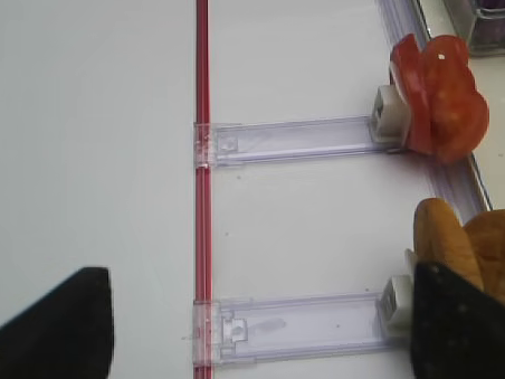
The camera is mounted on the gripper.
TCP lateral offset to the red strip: 4 centimetres left
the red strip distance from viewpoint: 39 centimetres
